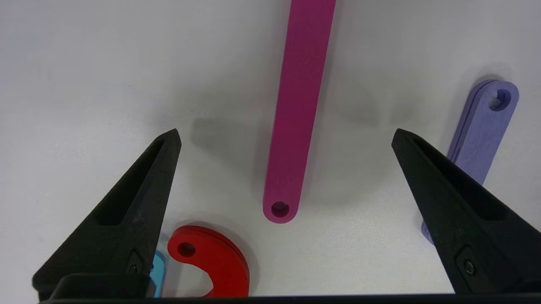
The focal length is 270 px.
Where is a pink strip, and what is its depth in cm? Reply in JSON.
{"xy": [310, 13], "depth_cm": 11.2}
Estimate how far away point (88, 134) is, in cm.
13.6
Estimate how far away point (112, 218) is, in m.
0.077
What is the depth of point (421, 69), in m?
0.127
